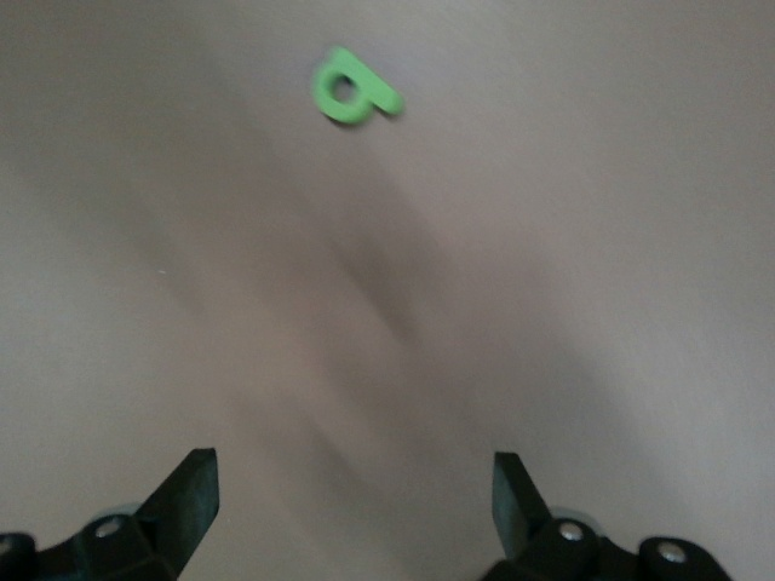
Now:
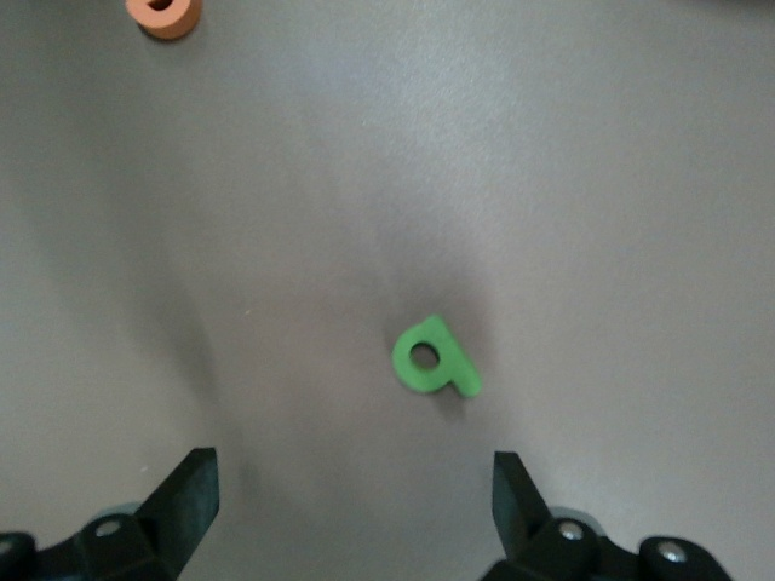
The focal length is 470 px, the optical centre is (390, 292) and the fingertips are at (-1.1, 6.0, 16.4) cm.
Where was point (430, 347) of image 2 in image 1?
[347, 79]
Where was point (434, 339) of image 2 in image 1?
[347, 70]
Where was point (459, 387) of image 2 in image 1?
[384, 108]
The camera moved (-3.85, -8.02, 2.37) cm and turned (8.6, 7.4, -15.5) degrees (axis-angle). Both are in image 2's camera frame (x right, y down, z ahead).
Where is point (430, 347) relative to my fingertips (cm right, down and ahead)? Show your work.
Same point in image 1: (347, 79)
Lens distortion: small
With the camera's turn undone = (347, 79) rotated by (-8.6, -7.4, 15.5) degrees = (337, 145)
Parallax in y = 145 - 347 = -202 px
Pixels from centre = 145 - 292 = -147 px
Depth = (focal length * move down - pixels from centre * move ahead) / parallax = (470 * (-8.02) - (-147) * 2.37) / (-202) = (-3769.4 - (-348.39)) / (-202) = -3421.01 / (-202) = 16.9 cm
Right of the camera = (x - centre x) * depth / focal length = (430 - 390) * 16.9 / 470 = 1.4 cm
Down from the camera = (y - centre y) * depth / focal length = (347 - 292) * 16.9 / 470 = 2.0 cm
From the fingertips = (right, down, depth) - fingertips = (1.4, 2.0, 16.9) - (-1.1, 6.0, 16.4) = (2.5, -4.0, 0.5) cm
Would closing now pinch that exact spot? no
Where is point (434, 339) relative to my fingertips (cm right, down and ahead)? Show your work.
Same point in image 1: (347, 70)
Lens distortion: small
With the camera's turn undone = (347, 70) rotated by (-8.6, -7.4, 15.5) degrees = (339, 137)
Parallax in y = 137 - 339 = -202 px
Pixels from centre = 137 - 292 = -155 px
Depth = (focal length * move down - pixels from centre * move ahead) / parallax = (470 * (-8.02) - (-155) * 2.37) / (-202) = (-3769.4 - (-367.35)) / (-202) = -3402.05 / (-202) = 16.8 cm
Right of the camera = (x - centre x) * depth / focal length = (434 - 390) * 16.8 / 470 = 1.6 cm
Down from the camera = (y - centre y) * depth / focal length = (339 - 292) * 16.8 / 470 = 1.7 cm
From the fingertips = (right, down, depth) - fingertips = (1.6, 1.7, 16.8) - (-1.1, 6.0, 16.4) = (2.7, -4.3, 0.4) cm
Would closing now pinch that exact spot? no
